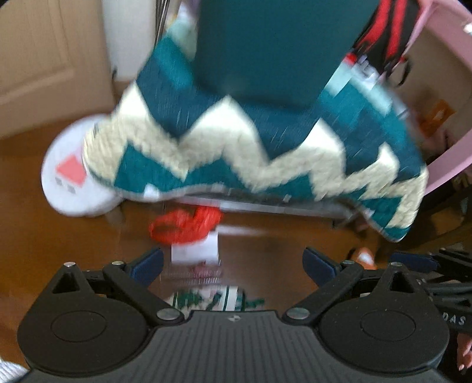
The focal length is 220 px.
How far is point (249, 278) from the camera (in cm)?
58.0
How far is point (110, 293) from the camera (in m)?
0.082
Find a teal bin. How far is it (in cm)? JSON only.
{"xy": [274, 49], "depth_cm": 21.8}
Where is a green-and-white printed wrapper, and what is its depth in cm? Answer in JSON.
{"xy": [212, 298], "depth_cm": 50.9}
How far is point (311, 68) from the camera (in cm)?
23.9
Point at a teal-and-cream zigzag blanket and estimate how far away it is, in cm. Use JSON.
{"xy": [265, 147], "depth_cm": 31.0}
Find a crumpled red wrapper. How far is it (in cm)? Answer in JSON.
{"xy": [184, 225], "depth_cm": 58.5}
